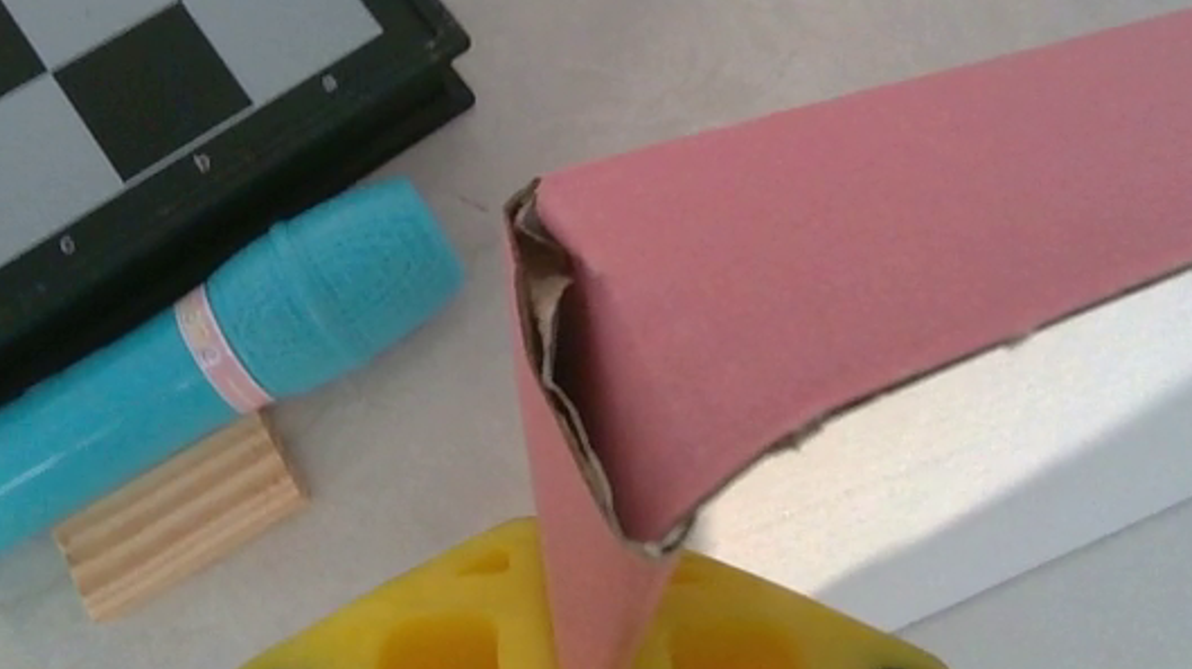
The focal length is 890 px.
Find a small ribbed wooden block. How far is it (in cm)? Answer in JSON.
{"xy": [172, 523], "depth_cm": 23.4}
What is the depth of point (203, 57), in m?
0.243
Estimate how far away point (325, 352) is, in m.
0.229
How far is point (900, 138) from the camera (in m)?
0.067
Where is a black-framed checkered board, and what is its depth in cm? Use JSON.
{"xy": [152, 34], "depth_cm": 24.4}
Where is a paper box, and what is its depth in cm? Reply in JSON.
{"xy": [722, 287], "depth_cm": 5.6}
